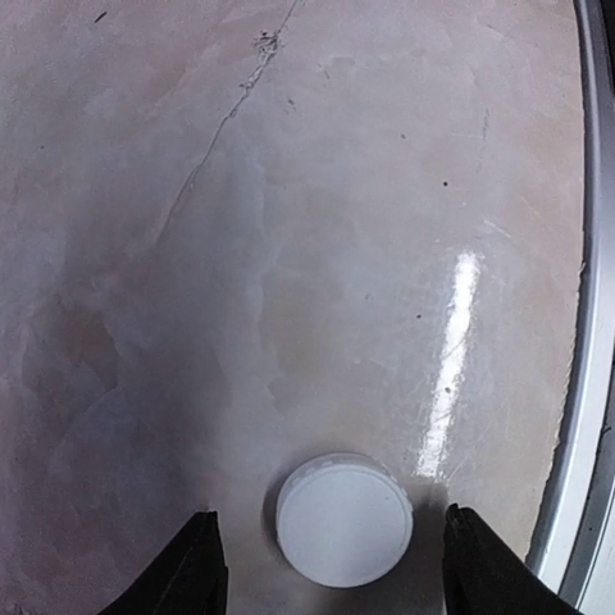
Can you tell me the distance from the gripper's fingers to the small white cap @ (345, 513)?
13 millimeters
